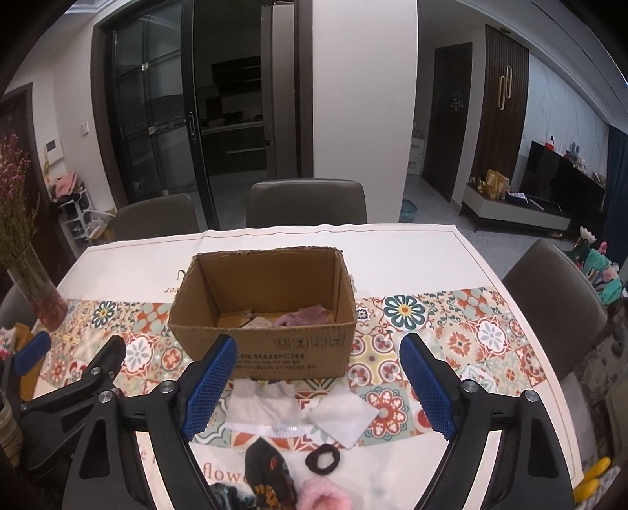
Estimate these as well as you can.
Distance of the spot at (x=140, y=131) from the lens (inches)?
About 45.8 in.
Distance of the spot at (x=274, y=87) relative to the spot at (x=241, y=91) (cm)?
Close to 229.5 cm.
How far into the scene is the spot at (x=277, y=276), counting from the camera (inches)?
Around 15.8 in.
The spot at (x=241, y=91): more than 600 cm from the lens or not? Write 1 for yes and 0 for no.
0
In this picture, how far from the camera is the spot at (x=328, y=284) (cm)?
Somewhere near 42.2 cm.
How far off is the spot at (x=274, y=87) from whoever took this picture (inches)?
Roughly 47.8 in from the viewpoint.
